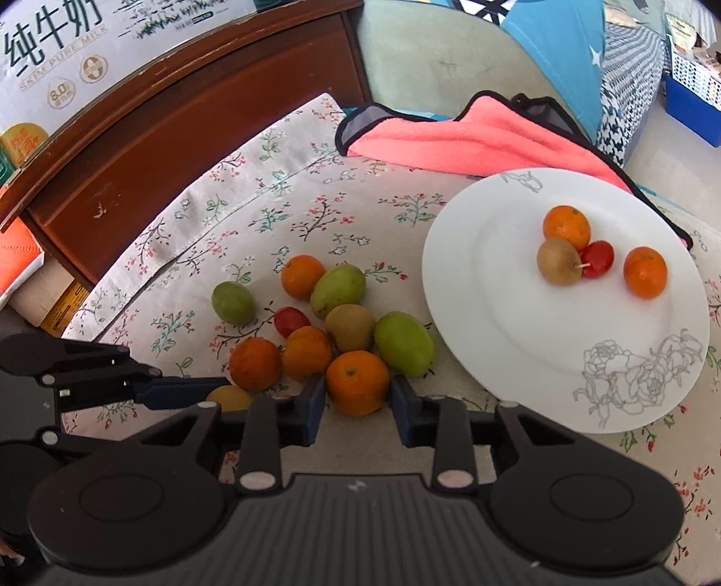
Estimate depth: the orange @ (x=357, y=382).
0.139 meters.
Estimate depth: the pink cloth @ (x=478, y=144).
0.253 meters.
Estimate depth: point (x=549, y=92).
0.239 meters.
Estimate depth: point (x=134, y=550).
0.032 meters.
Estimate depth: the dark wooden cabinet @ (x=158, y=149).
0.273 meters.
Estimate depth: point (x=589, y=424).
0.122 meters.
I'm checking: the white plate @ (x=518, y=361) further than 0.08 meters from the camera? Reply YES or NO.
YES.
